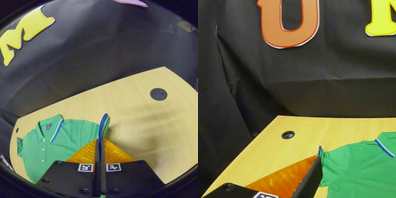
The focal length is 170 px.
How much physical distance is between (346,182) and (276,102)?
511 millimetres

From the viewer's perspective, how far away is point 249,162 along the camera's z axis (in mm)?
506

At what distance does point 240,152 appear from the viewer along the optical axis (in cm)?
81.7

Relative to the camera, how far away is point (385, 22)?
41.7 cm

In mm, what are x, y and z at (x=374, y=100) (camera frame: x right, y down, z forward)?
(273, 7, 545)

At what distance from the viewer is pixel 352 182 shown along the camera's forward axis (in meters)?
0.335

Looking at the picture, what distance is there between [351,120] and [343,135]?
10.2cm

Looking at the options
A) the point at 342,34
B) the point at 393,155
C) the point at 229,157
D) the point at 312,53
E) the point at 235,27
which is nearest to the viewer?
the point at 393,155

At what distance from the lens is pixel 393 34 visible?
420mm

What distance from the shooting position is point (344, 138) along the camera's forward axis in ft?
1.669

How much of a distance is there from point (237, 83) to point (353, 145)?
0.603 meters

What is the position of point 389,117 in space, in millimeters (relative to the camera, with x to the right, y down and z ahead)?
(338, 84, 550)

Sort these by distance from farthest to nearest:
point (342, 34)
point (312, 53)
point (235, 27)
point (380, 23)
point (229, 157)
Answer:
1. point (229, 157)
2. point (235, 27)
3. point (312, 53)
4. point (342, 34)
5. point (380, 23)

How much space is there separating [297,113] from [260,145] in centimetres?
24.0

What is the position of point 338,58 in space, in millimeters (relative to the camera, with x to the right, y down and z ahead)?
(137, -156, 545)

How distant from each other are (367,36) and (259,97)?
561mm

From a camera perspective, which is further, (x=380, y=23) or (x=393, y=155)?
(x=380, y=23)

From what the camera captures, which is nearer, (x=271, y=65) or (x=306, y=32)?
(x=306, y=32)

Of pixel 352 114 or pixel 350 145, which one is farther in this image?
pixel 352 114

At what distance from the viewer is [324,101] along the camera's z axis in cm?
64.6

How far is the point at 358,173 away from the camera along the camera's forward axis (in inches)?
13.98

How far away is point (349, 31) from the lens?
48.8 cm

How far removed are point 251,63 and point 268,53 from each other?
9.8cm
